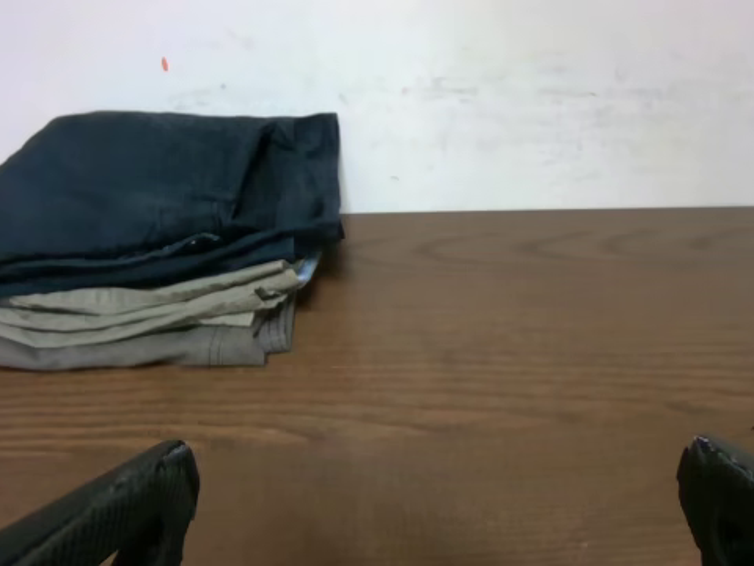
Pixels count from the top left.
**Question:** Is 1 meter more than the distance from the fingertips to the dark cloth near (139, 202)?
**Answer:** yes

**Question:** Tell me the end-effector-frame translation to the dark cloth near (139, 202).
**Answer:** 24.5 cm to the left, 4.9 cm down, 32.6 cm forward

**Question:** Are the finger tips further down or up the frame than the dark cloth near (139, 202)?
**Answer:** down

